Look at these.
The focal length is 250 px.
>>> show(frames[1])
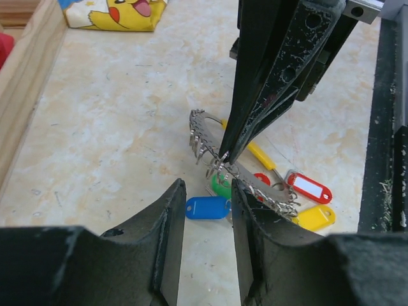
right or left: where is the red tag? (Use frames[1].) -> right
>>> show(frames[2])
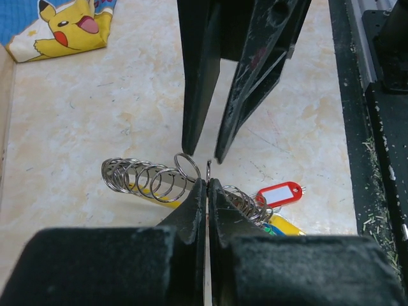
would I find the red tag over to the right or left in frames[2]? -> right
